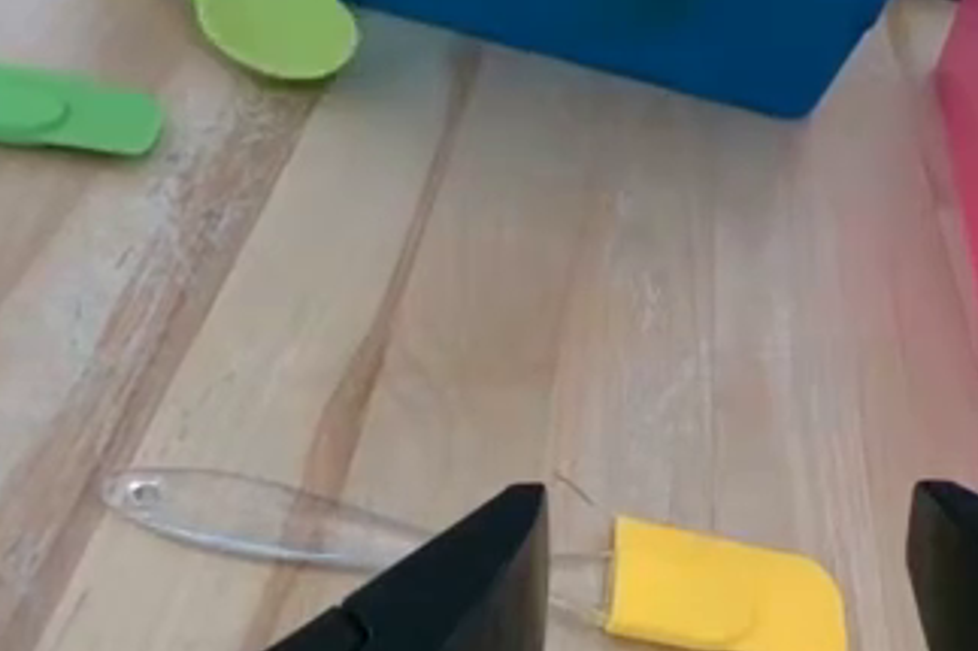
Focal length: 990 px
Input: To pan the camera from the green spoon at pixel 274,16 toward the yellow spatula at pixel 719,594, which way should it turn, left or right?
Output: right
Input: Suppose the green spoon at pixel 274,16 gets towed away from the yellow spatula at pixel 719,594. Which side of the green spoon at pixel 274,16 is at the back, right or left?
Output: right
